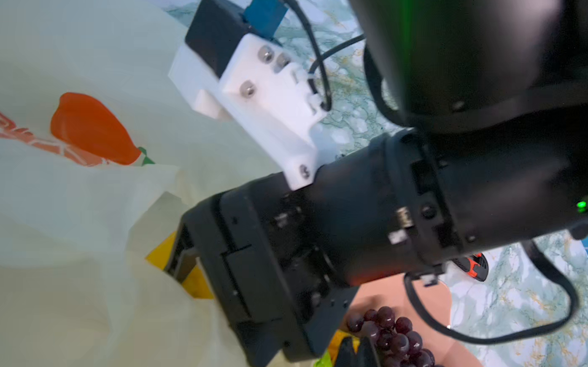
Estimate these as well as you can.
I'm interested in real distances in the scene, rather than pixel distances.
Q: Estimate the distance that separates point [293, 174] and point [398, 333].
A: Just about 22.0 cm.
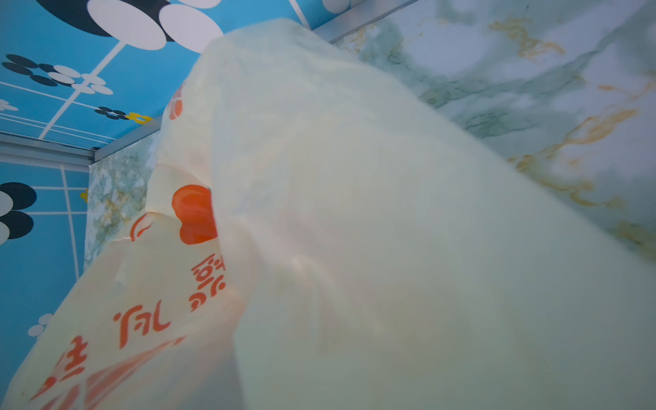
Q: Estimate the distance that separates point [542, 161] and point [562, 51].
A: Just about 5.7 cm.
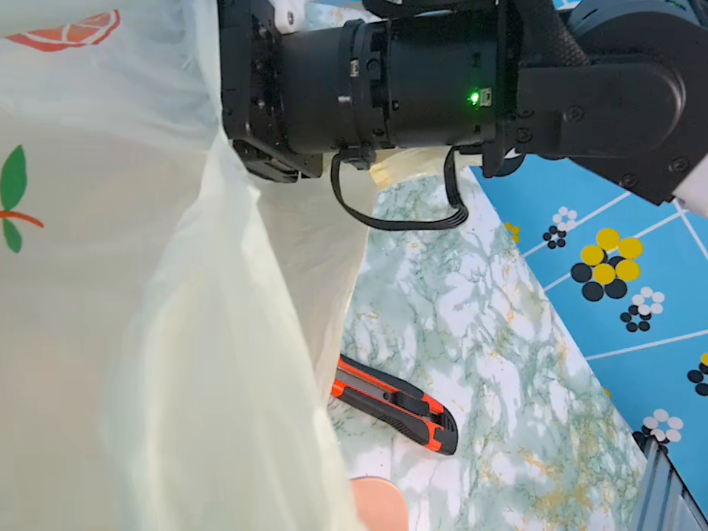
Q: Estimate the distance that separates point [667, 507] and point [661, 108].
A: Just about 65.2 cm.
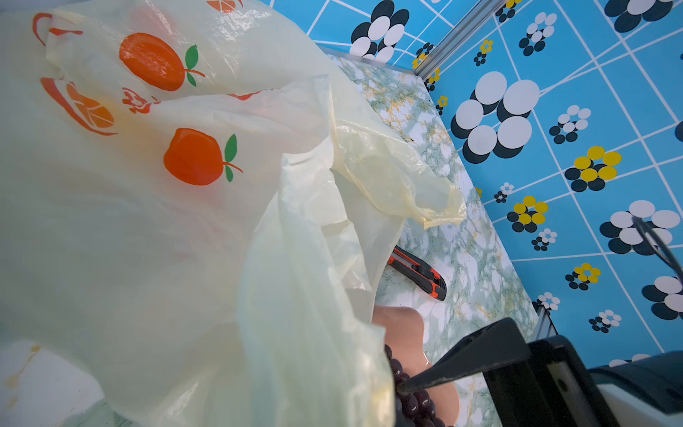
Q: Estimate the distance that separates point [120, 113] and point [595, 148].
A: Just about 78.5 cm.
